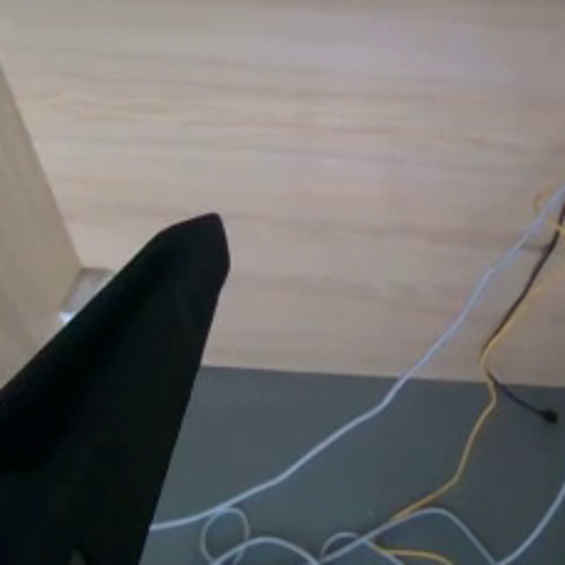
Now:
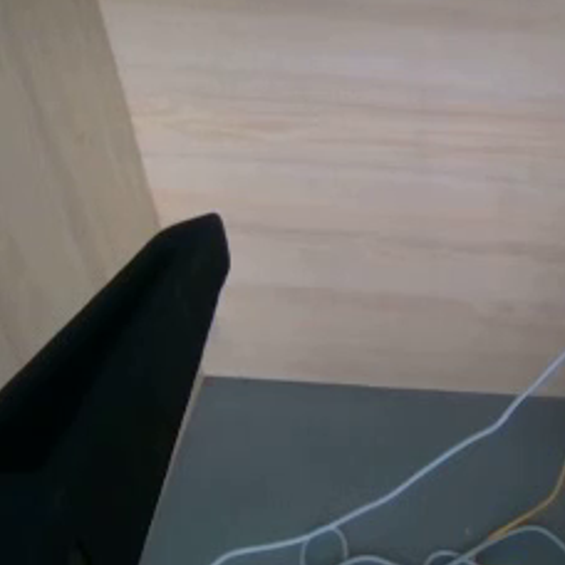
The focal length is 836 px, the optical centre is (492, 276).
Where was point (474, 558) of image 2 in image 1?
[374, 539]
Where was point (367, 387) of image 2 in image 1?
[282, 371]
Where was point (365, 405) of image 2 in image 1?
[278, 388]
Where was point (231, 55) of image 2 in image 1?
[104, 36]
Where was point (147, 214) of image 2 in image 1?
[40, 197]
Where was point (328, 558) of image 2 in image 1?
[228, 539]
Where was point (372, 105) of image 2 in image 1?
[249, 85]
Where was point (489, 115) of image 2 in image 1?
[365, 95]
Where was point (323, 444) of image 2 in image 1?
[233, 427]
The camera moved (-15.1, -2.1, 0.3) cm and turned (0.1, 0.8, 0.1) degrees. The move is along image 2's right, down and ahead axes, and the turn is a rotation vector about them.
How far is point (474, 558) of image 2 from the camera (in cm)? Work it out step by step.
In image 1: (374, 539)
Lens distortion: small
Without the rotation = (374, 539) rotated by (-0.1, -0.8, -0.1) degrees = (362, 541)
Parallax in x = 362 − 474 = -112 px
Pixels from centre = 362 − 492 = -130 px
Depth = (focal length × move right − pixels from centre × move ahead) / parallax = (836 × (-15.1) − (-130) × 0.3) / (-112) = (-12623.6 − (-39)) / (-112) = -12584.6 / (-112) = 112.4 cm
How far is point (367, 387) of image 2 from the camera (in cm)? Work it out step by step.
In image 1: (282, 371)
Lens distortion: small
Without the rotation = (282, 371) rotated by (-0.1, -0.8, -0.1) degrees = (270, 373)
Parallax in x = 270 − 367 = -97 px
Pixels from centre = 270 − 492 = -222 px
Depth = (focal length × move right − pixels from centre × move ahead) / parallax = (836 × (-15.1) − (-222) × 0.3) / (-97) = (-12623.6 − (-66.6)) / (-97) = -12557 / (-97) = 129.5 cm
